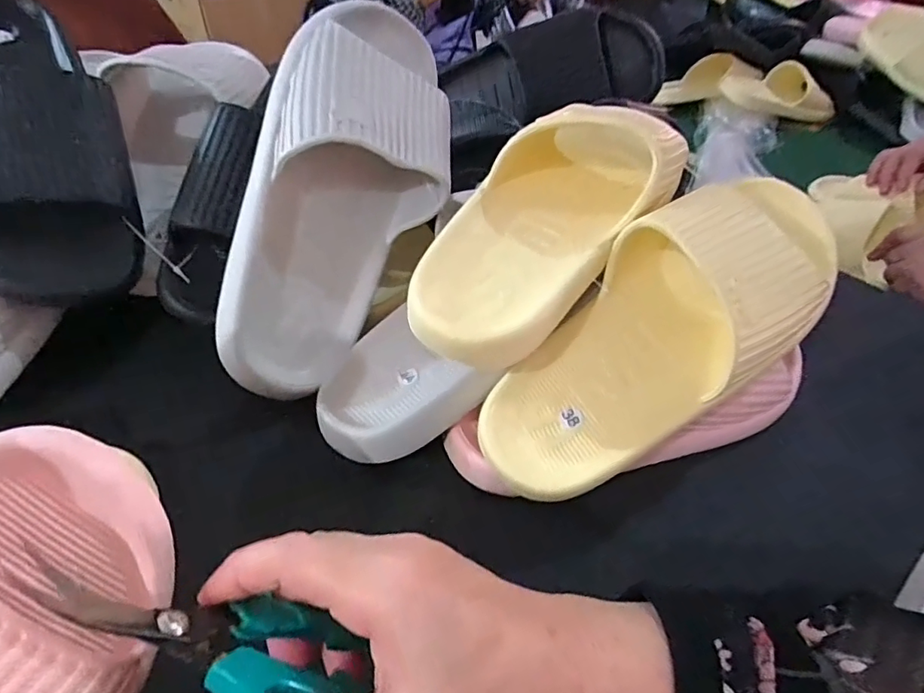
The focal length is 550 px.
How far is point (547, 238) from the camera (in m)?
0.29
